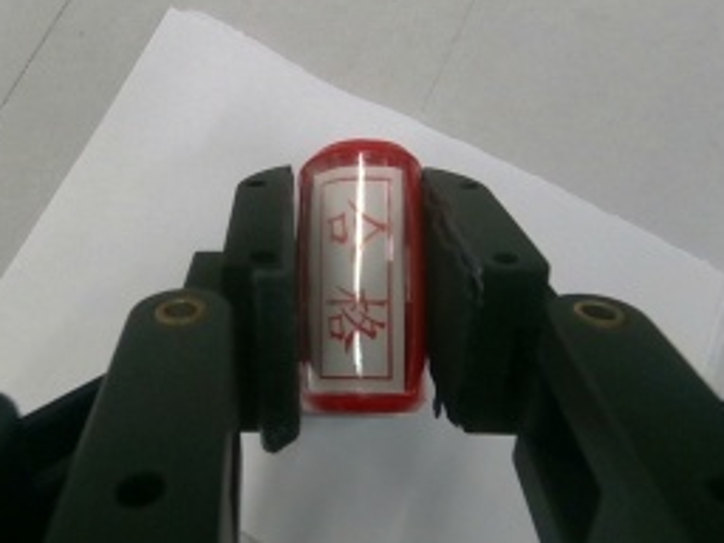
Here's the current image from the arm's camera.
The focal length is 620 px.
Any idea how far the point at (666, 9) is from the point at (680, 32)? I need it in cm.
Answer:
0.7 centimeters
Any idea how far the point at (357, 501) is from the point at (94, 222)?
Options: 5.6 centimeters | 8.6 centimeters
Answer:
8.6 centimeters
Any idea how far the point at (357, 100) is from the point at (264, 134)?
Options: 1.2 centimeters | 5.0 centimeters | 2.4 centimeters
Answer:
2.4 centimeters
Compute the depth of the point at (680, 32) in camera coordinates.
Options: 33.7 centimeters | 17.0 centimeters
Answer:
17.0 centimeters
